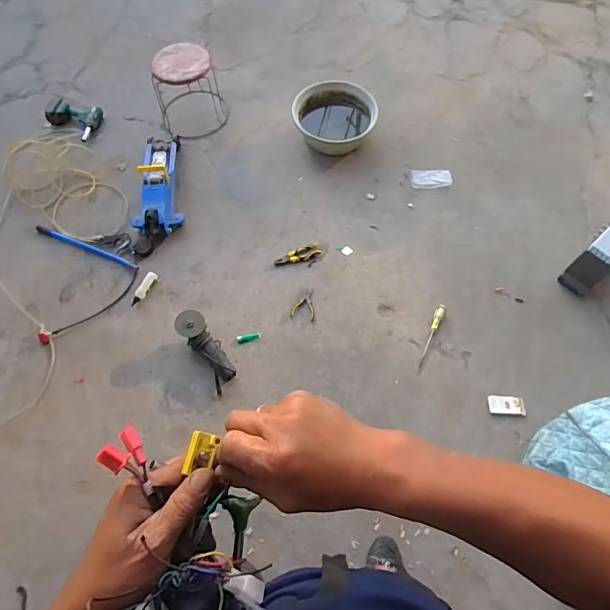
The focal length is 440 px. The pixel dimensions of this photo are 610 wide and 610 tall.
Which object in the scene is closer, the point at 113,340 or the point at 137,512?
the point at 137,512

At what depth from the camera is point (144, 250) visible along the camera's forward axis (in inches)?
67.12

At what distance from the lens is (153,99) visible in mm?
2100

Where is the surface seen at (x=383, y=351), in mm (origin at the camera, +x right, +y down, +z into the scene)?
(277, 163, 1550)

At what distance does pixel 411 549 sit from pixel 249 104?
6.143 feet

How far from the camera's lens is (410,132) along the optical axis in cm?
195.1

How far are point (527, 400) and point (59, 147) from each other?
2046 mm

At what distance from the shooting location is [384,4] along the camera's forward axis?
7.581 feet

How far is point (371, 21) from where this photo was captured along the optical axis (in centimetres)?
226.2

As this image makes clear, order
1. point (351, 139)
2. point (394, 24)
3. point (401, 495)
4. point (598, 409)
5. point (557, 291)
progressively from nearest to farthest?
point (401, 495) → point (598, 409) → point (557, 291) → point (351, 139) → point (394, 24)

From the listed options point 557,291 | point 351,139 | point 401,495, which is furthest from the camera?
point 351,139

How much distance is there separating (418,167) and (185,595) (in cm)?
184.4

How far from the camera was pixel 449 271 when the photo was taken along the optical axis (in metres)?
1.71

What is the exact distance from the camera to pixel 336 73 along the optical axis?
6.934ft

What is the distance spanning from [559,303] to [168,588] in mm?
1656

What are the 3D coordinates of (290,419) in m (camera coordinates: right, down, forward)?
(-0.010, 0.083, 0.316)

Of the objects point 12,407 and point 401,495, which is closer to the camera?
point 401,495

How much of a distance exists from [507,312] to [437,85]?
3.878ft

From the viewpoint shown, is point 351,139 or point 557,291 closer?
point 557,291

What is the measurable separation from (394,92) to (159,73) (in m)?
1.05

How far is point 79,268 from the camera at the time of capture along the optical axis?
165.8 centimetres

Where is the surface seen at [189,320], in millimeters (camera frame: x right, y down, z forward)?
(-390, 51, 1485)

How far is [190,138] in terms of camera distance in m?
1.98
